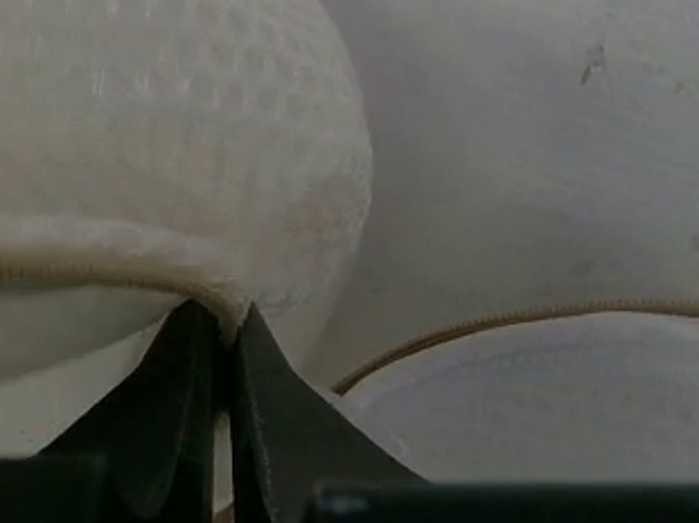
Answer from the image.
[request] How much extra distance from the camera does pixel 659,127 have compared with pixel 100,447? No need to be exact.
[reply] 76 mm
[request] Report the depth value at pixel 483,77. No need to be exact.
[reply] 171 mm
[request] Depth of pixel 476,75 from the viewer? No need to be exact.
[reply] 172 mm
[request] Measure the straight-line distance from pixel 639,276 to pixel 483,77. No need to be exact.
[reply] 46 mm
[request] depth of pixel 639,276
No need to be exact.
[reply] 169 mm
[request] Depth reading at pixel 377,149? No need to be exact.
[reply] 185 mm
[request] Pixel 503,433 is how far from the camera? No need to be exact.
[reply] 189 mm
